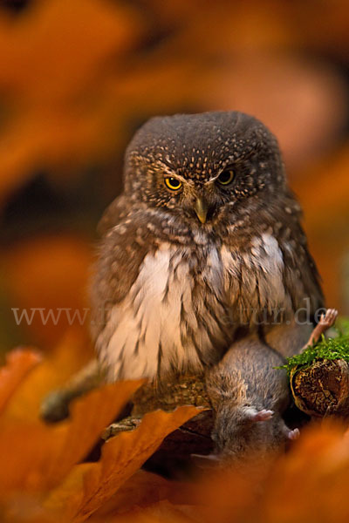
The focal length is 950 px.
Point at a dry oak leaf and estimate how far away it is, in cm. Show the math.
Pixel: (115, 464)
Edge pixels: (52, 509), (190, 406)
Span in pixels = √((190 − 52)² + (509 − 406)²) = 172 px
Physical span ≈ 7.1 cm
Depth = focal length × physical span / span in pixels = 950 × 7.1 / 172 = 39.2 cm
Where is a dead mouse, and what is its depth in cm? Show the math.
Pixel: (251, 398)
Edge pixels: (225, 459), (328, 309)
Span in pixels = √((328 − 225)² + (459 − 309)²) = 182 px
Physical span ≈ 8.9 cm
Depth = focal length × physical span / span in pixels = 950 × 8.9 / 182 = 46.5 cm
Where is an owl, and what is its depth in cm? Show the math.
Pixel: (201, 250)
Edge pixels: (167, 378), (236, 112)
Span in pixels = √((236 − 167)² + (378 − 112)²) = 275 px
Physical span ≈ 15.1 cm
Depth = focal length × physical span / span in pixels = 950 × 15.1 / 275 = 52.2 cm
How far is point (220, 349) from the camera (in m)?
0.525
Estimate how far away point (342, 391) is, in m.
0.432
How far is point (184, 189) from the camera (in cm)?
51.6
